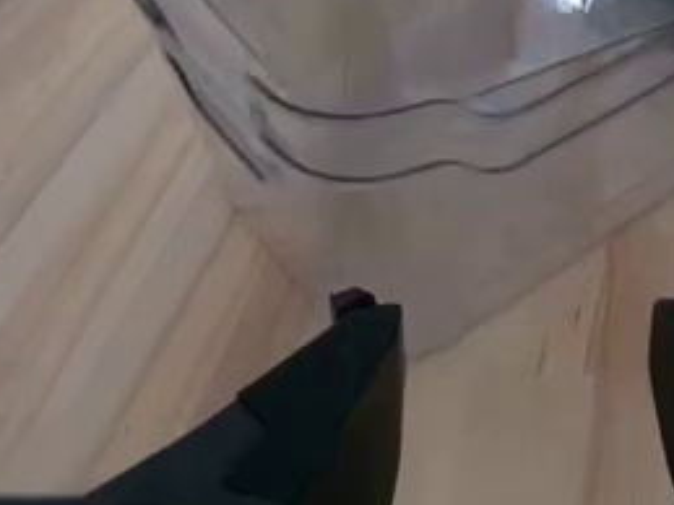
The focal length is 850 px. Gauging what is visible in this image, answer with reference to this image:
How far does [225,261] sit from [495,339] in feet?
0.391

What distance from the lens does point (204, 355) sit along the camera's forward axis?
33.6 cm

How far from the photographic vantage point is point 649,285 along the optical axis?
32.9cm

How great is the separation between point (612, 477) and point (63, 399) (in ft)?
0.659

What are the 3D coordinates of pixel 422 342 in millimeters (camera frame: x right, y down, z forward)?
(34, 34, 327)

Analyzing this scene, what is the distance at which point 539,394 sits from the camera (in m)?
0.305

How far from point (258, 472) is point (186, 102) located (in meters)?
0.393

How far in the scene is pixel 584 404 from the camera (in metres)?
0.300

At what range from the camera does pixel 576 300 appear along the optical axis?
1.078 ft

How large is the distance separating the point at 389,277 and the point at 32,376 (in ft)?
0.459

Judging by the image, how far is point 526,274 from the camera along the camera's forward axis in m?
0.341

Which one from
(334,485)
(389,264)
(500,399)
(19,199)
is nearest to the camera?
(334,485)

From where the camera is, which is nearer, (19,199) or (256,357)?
(256,357)

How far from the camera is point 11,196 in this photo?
0.409m

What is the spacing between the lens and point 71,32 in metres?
0.491

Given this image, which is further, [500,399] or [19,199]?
[19,199]

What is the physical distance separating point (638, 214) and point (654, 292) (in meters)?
0.043

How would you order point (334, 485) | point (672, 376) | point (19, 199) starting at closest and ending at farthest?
point (334, 485)
point (672, 376)
point (19, 199)

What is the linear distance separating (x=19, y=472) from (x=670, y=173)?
286 millimetres

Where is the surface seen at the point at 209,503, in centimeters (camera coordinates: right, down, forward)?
(-0.8, 1.7, 6.0)

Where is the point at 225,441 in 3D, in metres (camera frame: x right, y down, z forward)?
(-0.009, 0.015, 0.070)

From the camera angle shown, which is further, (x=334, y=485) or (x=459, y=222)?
(x=459, y=222)

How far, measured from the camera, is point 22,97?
0.458 metres
